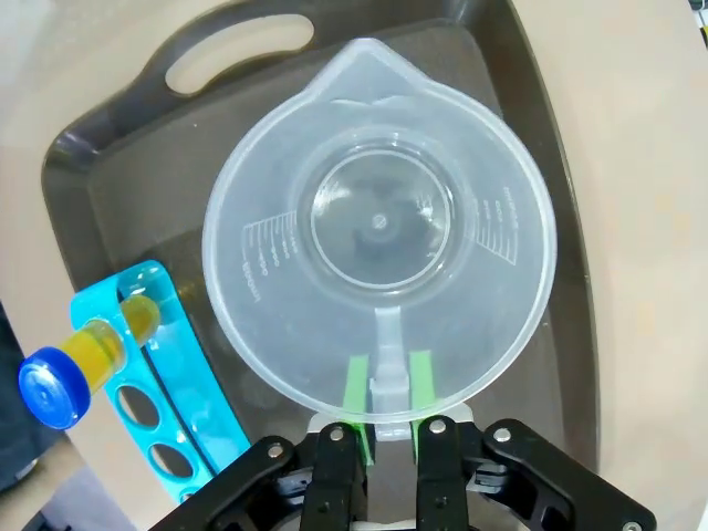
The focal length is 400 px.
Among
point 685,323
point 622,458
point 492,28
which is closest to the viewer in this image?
point 492,28

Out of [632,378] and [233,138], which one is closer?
[233,138]

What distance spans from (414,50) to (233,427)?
0.25 metres

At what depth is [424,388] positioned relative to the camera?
0.384 ft

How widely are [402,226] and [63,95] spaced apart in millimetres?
244

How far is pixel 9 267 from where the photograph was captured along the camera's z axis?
23.7 cm

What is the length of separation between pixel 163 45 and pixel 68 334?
0.717 ft

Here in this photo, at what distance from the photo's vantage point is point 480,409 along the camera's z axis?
24.2 cm

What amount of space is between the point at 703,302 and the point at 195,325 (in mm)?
366

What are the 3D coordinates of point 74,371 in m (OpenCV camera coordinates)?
(-0.112, 0.040, 0.130)

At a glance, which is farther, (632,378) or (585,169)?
(632,378)

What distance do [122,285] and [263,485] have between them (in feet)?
0.46

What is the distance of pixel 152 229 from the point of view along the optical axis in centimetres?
22.0

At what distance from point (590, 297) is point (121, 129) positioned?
11.29 inches

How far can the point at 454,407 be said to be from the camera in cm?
11.3

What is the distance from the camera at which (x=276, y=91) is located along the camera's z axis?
201 millimetres

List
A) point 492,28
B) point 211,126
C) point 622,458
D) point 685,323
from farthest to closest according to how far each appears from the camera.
1. point 622,458
2. point 685,323
3. point 211,126
4. point 492,28

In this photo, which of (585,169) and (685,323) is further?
(685,323)

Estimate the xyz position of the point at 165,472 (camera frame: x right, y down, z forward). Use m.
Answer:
(-0.111, 0.118, 0.196)

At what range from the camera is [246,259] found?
11.8 cm

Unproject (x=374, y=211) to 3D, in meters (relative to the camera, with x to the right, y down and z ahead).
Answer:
(0.009, -0.029, 0.195)

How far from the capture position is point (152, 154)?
0.689 feet

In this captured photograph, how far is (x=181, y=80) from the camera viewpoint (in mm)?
193
